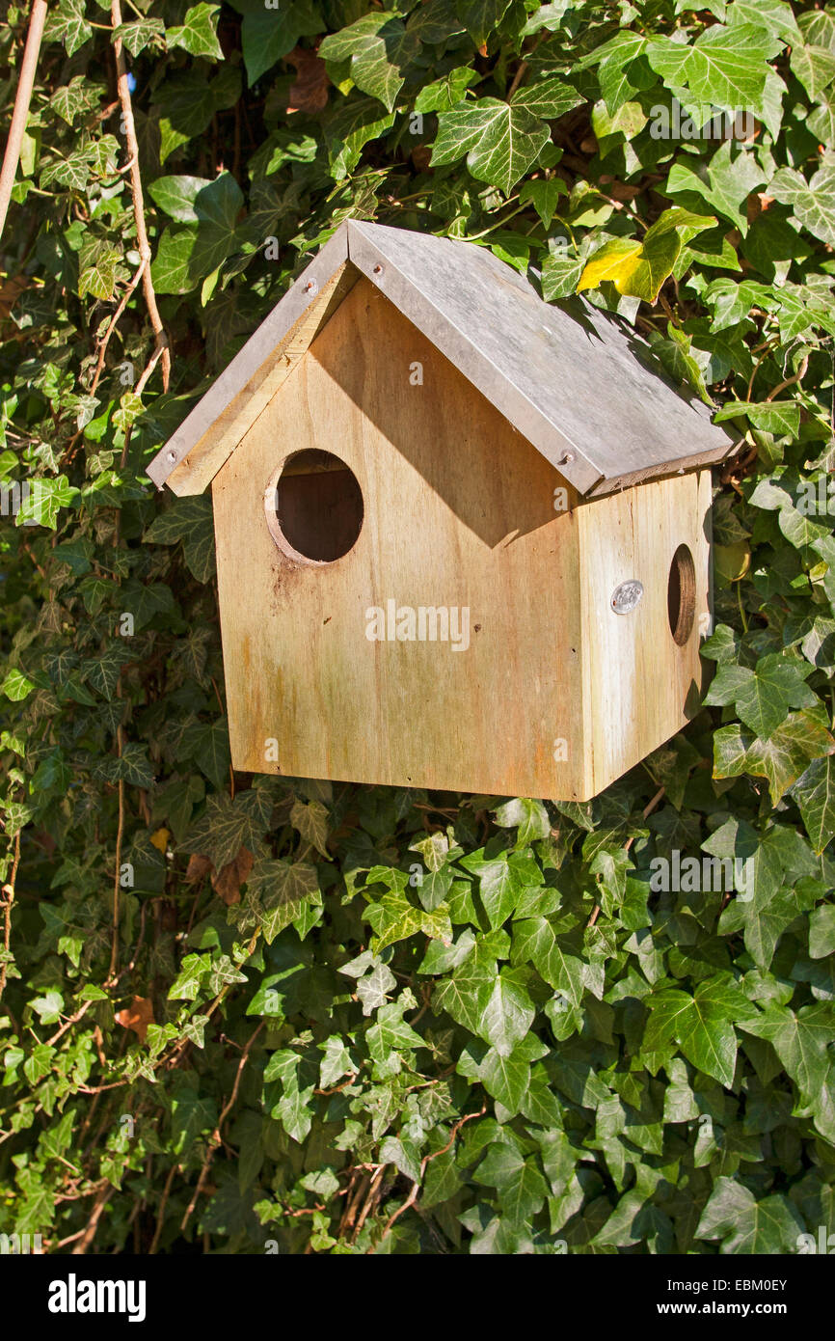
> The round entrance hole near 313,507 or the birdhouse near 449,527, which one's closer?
The birdhouse is nearer.
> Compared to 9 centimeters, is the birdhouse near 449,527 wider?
Yes.
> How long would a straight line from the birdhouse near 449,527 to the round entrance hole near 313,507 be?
approx 150 millimeters
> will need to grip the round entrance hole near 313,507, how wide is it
roughly 40 millimeters
